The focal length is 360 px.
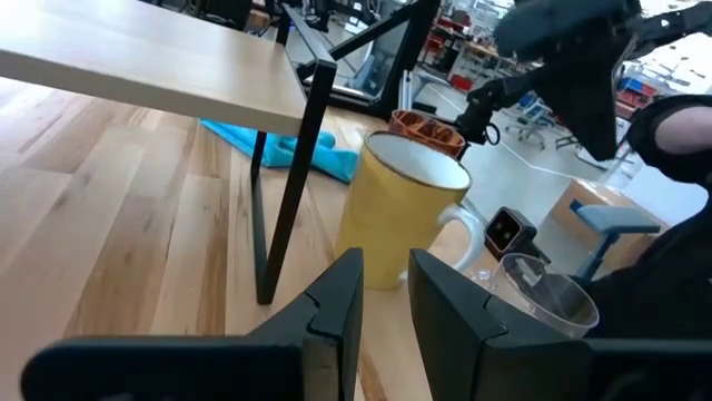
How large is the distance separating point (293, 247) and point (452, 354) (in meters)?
0.277

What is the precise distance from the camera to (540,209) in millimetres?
2850

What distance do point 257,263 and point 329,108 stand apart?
486mm

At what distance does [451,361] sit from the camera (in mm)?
70

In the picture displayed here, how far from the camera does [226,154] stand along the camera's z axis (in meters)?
0.431

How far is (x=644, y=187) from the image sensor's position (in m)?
2.646

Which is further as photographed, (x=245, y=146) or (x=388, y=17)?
(x=388, y=17)

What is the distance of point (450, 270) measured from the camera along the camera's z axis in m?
0.088

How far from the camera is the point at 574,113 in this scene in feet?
0.736

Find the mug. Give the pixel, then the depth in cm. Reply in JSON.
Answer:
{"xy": [406, 212], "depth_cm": 27.8}

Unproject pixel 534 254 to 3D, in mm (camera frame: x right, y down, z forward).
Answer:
(213, 62, 434)

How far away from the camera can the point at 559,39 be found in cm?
20.0

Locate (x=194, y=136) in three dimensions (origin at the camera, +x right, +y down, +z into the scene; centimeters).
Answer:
(-20.2, -8.2, 44.0)

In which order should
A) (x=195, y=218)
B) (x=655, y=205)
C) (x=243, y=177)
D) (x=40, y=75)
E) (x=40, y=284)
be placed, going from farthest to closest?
(x=655, y=205), (x=243, y=177), (x=195, y=218), (x=40, y=284), (x=40, y=75)

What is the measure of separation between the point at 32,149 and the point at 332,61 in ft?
1.038

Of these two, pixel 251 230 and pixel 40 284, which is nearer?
pixel 40 284

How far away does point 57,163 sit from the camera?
1.054 feet
